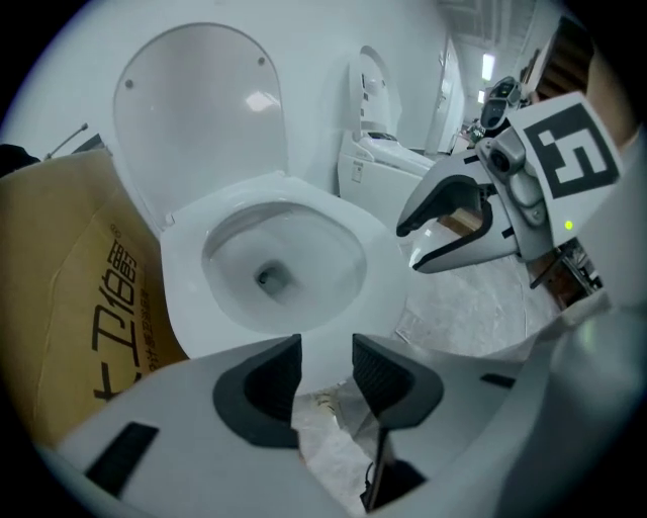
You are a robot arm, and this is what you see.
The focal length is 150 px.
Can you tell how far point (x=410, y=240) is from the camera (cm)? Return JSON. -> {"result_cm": 81.7}
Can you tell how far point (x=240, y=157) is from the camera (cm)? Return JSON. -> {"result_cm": 31.7}
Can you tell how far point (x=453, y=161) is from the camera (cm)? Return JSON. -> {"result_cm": 10.4}
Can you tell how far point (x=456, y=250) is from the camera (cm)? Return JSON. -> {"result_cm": 10.9}
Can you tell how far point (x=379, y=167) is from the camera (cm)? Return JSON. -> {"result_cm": 59.1}
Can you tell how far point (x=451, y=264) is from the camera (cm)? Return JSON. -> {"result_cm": 11.3}
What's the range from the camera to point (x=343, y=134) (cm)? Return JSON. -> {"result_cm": 64.9}
